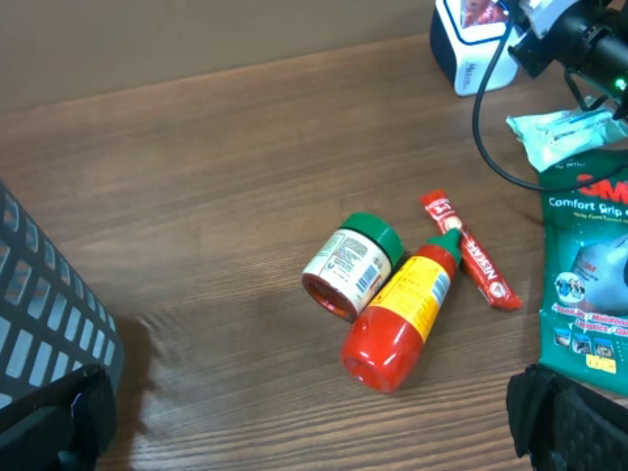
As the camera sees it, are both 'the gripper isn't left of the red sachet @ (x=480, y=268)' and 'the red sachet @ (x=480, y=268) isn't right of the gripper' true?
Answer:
No.
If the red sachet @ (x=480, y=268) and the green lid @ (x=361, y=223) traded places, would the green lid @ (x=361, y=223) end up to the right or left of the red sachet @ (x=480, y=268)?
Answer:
Right.
